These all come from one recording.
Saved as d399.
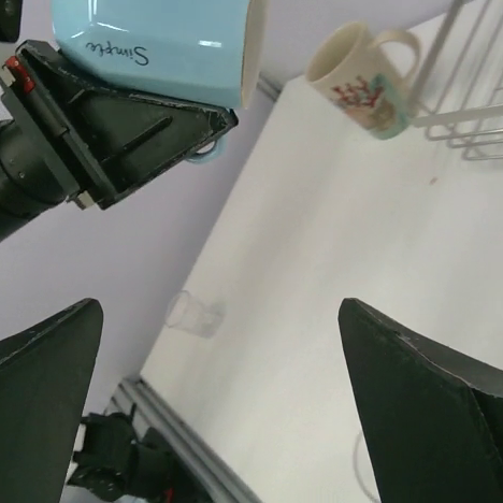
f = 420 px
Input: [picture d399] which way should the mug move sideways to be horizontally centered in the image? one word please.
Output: left
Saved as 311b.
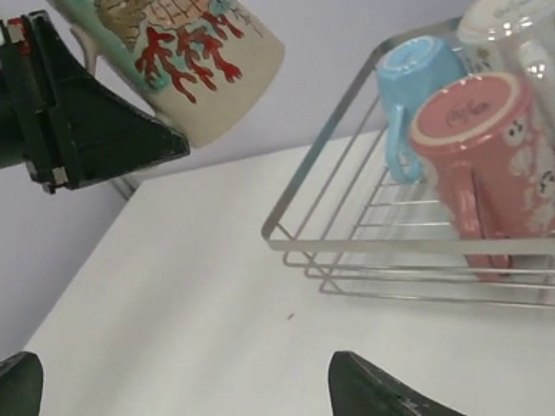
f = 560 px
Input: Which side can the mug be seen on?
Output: left
